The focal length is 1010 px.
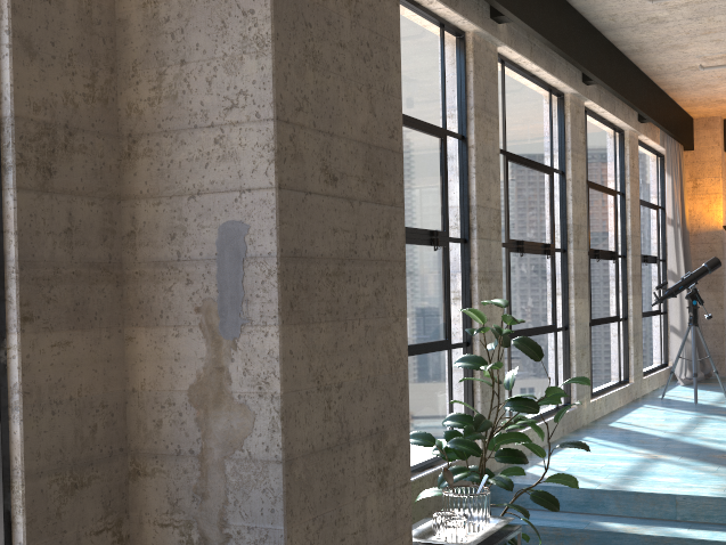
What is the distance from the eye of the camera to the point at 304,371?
120 inches

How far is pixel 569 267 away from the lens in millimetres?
8161

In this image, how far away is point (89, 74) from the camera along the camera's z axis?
10.1 ft

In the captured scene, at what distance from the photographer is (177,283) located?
311 cm

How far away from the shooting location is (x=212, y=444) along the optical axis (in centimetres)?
304

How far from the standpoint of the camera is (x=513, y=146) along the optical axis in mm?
7046

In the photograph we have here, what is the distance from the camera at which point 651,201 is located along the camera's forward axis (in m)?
11.5

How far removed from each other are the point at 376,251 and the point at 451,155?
257 centimetres

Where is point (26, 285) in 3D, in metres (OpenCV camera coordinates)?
(-0.94, 0.04, 2.82)

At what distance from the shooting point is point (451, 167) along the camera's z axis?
236 inches

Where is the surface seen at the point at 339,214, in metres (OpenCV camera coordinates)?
(-0.08, -0.19, 3.29)

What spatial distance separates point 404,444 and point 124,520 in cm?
106

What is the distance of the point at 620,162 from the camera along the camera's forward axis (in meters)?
10.1

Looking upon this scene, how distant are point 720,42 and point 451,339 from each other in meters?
4.50

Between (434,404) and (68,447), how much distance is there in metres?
2.99

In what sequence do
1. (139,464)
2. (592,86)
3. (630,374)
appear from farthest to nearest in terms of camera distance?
(630,374)
(592,86)
(139,464)

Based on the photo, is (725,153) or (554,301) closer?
(554,301)

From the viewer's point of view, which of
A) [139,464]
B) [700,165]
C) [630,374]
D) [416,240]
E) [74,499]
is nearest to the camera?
[74,499]

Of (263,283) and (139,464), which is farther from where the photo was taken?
(139,464)

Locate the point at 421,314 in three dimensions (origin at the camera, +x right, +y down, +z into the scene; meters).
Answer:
(0.32, 0.23, 5.51)

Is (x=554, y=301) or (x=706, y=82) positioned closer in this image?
(x=554, y=301)

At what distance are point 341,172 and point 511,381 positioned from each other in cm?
196

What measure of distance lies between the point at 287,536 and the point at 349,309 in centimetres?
78
